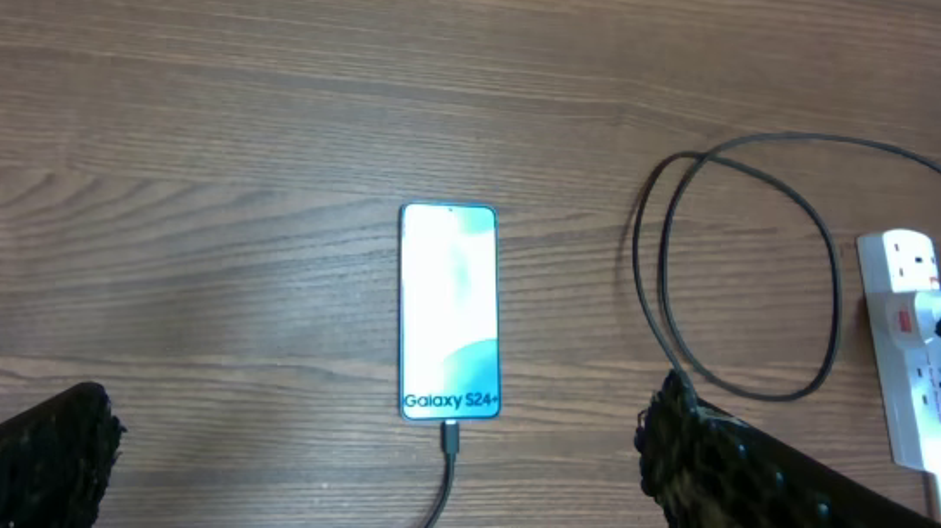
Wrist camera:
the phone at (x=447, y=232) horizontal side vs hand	right
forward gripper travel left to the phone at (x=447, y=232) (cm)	30.6
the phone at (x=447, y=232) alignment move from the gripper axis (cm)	right by 4.4 and down by 12.5
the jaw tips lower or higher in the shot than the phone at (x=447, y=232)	lower
